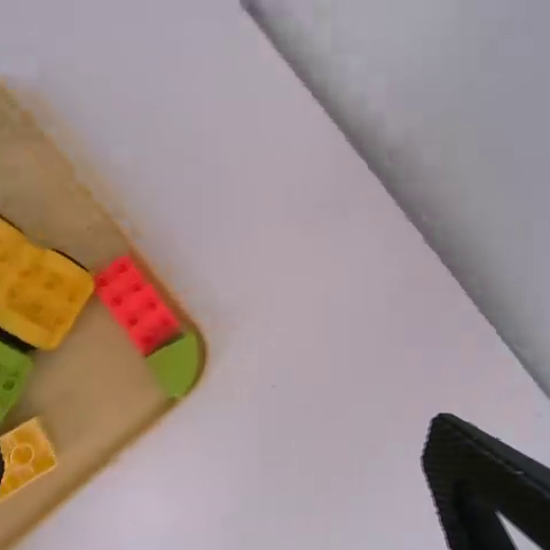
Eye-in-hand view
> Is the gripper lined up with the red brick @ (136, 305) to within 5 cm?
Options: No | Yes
No
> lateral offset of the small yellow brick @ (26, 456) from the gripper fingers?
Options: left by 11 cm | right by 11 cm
left by 11 cm
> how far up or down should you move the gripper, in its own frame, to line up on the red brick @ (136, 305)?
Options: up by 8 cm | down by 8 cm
down by 8 cm
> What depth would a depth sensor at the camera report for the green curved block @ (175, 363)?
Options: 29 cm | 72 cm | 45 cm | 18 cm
29 cm
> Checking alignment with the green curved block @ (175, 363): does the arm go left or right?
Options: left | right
left
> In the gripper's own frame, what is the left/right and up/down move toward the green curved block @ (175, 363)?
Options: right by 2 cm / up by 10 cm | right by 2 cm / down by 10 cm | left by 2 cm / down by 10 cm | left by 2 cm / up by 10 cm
left by 2 cm / down by 10 cm
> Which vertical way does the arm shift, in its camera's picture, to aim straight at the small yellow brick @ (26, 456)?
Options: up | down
down
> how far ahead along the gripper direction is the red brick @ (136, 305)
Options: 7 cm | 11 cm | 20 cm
20 cm
